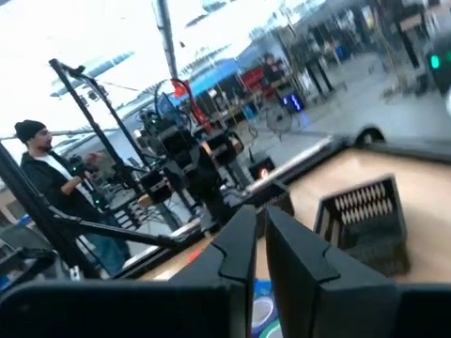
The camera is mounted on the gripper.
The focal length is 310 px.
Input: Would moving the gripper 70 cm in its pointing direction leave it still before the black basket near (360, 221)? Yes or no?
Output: no
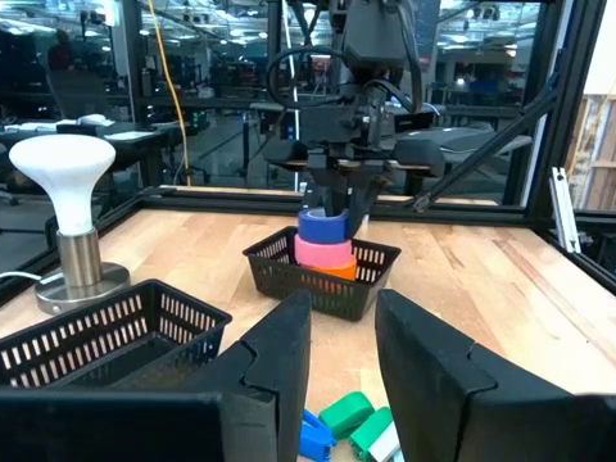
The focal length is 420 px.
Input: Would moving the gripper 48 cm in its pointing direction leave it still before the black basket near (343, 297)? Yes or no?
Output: no
